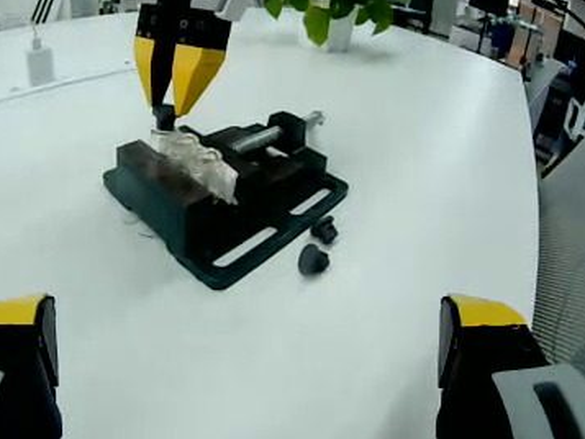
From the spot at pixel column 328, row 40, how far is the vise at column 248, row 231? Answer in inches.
about 25.4 in

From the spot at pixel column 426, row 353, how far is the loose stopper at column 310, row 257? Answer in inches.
about 3.6 in

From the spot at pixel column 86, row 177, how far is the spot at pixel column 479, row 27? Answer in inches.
about 213.5 in

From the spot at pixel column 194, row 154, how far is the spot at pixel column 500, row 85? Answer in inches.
about 42.2 in

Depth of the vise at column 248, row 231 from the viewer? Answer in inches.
about 8.9 in

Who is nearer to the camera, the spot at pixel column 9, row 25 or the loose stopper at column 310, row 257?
the loose stopper at column 310, row 257

